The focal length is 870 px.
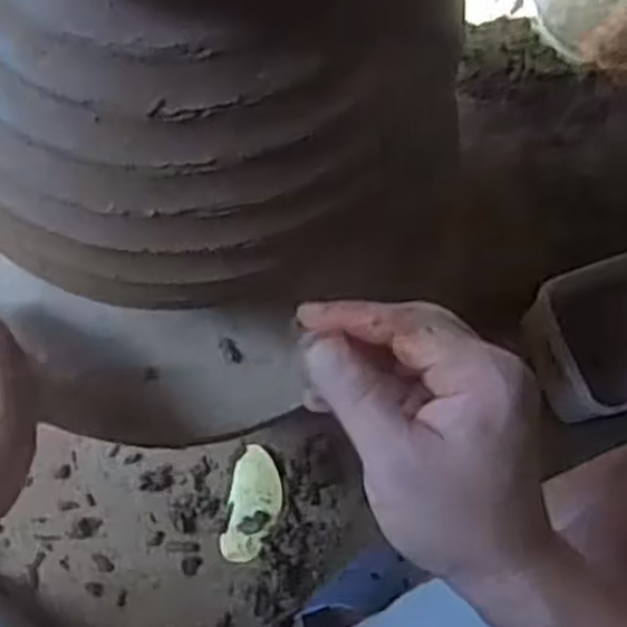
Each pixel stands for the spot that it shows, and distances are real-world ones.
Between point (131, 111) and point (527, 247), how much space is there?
0.648 m

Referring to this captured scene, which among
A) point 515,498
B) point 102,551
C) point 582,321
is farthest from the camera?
point 582,321

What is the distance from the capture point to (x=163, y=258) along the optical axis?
40.2 centimetres

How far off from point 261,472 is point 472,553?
484mm

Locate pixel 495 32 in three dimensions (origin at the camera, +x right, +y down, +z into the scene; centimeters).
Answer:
(17.3, -27.2, 94.9)

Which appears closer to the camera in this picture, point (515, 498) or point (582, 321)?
point (515, 498)

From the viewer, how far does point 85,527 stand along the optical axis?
78.1 cm

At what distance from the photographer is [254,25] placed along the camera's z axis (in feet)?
1.059

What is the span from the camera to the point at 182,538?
794 millimetres

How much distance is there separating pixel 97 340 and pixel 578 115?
1.912 ft

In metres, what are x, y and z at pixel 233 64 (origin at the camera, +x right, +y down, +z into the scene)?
(-0.031, -0.090, 0.334)

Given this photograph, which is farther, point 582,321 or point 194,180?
point 582,321

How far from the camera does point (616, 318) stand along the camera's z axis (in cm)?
85.6

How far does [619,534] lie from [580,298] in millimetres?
409

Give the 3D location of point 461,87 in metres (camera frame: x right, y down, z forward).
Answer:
(0.138, -0.216, 0.924)

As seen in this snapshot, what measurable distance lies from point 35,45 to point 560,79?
0.709 metres

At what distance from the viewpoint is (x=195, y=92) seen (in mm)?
338

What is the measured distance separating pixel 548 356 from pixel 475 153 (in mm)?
218

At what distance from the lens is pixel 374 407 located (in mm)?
359

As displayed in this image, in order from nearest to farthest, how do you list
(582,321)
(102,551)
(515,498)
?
(515,498), (102,551), (582,321)

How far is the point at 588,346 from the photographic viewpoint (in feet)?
2.841

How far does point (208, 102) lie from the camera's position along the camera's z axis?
1.118 feet

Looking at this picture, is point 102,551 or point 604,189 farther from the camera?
point 604,189
